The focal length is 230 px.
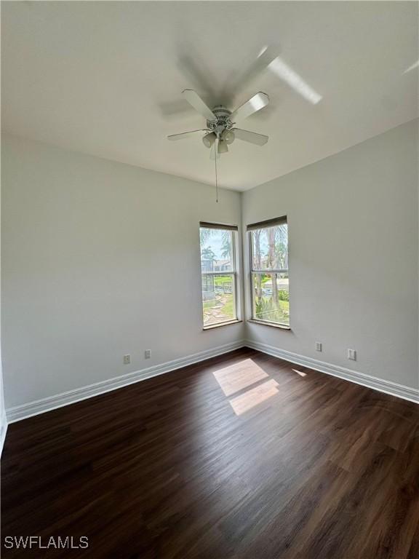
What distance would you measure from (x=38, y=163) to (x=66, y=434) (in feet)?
8.58

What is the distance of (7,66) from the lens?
4.87 ft

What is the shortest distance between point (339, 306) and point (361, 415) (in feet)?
3.90

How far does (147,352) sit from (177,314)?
650mm

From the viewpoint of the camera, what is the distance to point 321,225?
295 centimetres

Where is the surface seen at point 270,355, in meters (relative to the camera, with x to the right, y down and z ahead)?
(0.96, 1.20, 3.62)

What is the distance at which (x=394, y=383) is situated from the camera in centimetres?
241

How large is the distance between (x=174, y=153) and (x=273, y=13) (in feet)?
5.18

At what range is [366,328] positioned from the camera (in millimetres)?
2607

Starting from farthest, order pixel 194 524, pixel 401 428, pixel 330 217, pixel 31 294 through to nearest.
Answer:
pixel 330 217 → pixel 31 294 → pixel 401 428 → pixel 194 524

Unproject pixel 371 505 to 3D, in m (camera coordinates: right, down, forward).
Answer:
(0.94, 1.31, 1.33)

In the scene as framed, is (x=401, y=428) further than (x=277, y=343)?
No

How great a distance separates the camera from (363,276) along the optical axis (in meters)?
2.61

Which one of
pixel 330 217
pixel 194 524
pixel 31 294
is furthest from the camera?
pixel 330 217

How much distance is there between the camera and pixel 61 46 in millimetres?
1379

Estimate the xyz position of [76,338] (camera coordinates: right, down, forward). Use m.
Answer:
(-1.48, 0.66, 2.54)

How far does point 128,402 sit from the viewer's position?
2498 millimetres

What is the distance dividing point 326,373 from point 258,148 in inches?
113

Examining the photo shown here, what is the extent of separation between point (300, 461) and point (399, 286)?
193cm

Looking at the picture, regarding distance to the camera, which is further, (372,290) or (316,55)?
(372,290)

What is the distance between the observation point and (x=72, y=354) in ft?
8.26

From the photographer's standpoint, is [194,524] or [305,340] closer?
[194,524]

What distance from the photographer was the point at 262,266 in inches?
152
